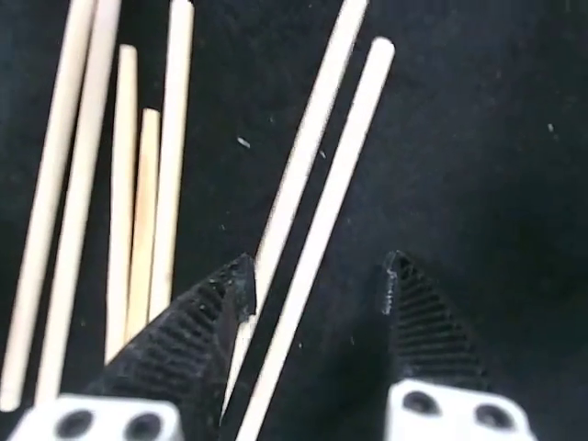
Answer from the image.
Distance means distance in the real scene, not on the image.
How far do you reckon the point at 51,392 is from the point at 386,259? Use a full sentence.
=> The straight-line distance between the point at 51,392 and the point at 386,259 is 11.3 cm.
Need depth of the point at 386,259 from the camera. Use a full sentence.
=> Along the camera's viewing axis, the point at 386,259 is 12.8 cm out.
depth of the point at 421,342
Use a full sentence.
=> The camera is separated from the point at 421,342 by 9.5 cm.
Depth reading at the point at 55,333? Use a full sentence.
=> From the look of it, the point at 55,333 is 12.9 cm from the camera.
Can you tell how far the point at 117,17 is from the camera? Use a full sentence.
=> From the lens, the point at 117,17 is about 11.6 cm away.
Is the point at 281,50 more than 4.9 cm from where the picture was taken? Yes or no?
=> Yes.
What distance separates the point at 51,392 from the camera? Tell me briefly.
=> The camera depth at the point at 51,392 is 13.2 cm.
